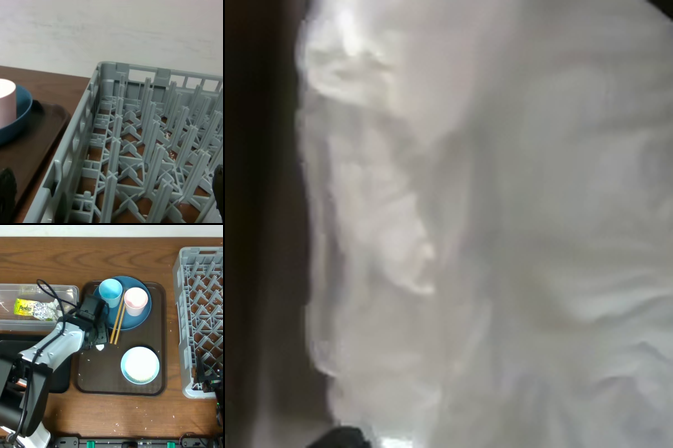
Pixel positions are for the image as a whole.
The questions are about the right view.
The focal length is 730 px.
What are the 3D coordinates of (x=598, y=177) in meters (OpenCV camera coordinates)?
(0.018, -0.006, 0.086)

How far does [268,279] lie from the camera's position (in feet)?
0.350

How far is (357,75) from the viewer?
0.093m

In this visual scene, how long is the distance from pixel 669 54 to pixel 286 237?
0.187 feet

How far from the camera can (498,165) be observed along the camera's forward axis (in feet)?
0.290

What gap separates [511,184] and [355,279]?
0.078 ft

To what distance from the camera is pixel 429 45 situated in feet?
0.297

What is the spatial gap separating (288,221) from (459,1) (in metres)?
0.038

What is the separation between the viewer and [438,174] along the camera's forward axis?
90 millimetres

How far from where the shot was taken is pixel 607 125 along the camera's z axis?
0.282 ft

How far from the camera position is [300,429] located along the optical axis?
4.37 inches

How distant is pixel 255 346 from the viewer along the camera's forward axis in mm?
109

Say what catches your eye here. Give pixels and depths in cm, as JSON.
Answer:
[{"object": "crumpled white tissue", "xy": [567, 254], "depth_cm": 8.6}]

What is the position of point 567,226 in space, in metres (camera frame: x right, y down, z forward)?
(0.014, 0.000, 0.087)
